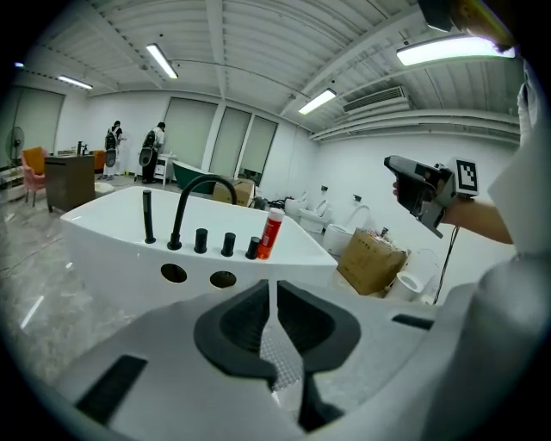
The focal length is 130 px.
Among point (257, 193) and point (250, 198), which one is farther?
point (257, 193)

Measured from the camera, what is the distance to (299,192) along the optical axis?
461.6 centimetres

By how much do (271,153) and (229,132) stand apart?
1.478 metres

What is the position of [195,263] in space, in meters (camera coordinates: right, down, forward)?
(-0.290, 0.166, 0.428)

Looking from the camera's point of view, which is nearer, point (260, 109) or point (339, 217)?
point (339, 217)

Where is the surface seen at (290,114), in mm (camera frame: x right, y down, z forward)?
(508, -3191, 3336)

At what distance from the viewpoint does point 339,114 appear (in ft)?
8.381

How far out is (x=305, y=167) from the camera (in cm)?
434.5

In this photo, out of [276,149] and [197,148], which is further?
[276,149]

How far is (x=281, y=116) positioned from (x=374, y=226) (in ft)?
12.483

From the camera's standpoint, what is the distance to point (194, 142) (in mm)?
3210

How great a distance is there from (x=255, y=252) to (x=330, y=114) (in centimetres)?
390.2

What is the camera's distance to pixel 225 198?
2.620 meters

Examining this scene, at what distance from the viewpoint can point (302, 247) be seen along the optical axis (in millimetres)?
753

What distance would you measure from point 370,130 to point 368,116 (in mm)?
512

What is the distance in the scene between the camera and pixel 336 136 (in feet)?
10.823

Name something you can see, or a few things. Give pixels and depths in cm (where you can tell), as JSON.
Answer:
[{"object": "white bathtub", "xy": [103, 237]}, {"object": "black faucet", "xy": [179, 215], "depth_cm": 37.8}, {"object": "red bottle", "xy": [271, 232], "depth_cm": 48.6}]

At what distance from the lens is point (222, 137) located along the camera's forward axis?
3421 millimetres
